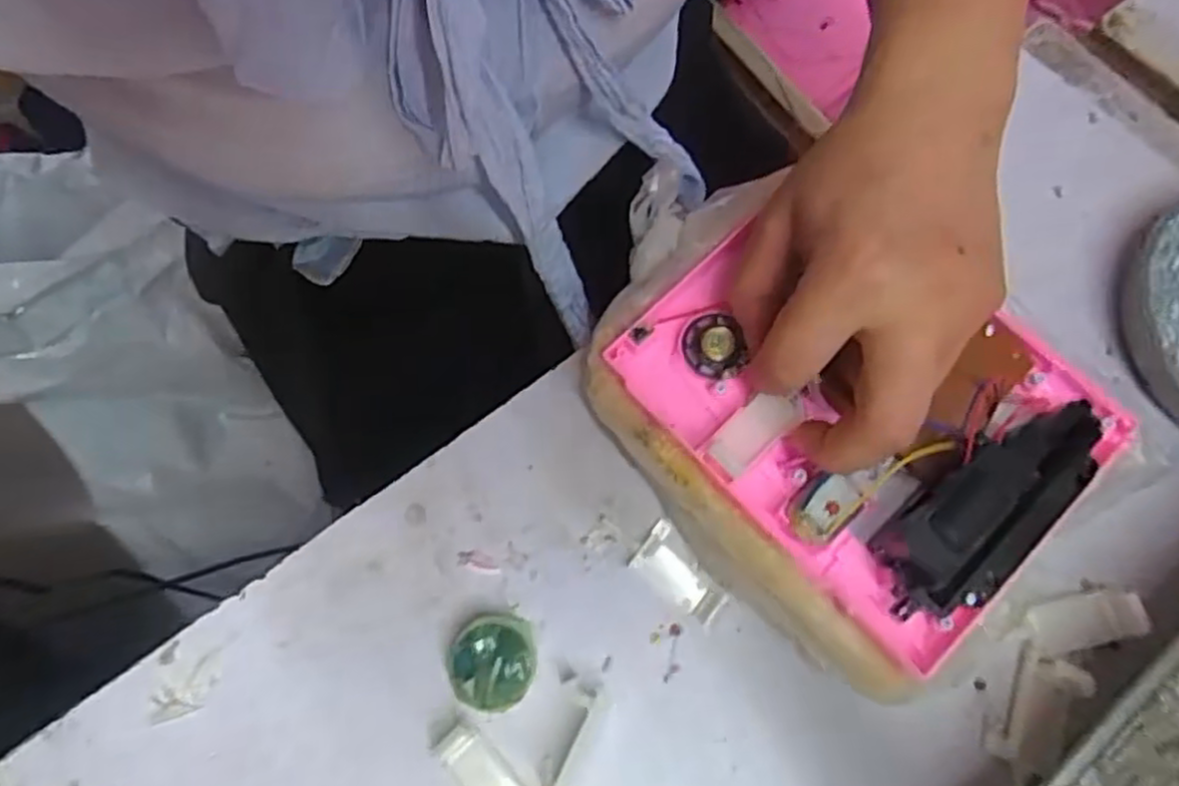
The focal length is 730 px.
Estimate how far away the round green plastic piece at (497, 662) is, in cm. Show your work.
Endpoints: (491, 612), (491, 713)
True span ≈ 3.9 cm
Span in pixels = 713 − 612 = 101 px
Depth = focal length × true span ÷ span in pixels = 730 × 3.9 ÷ 101 = 28.2 cm
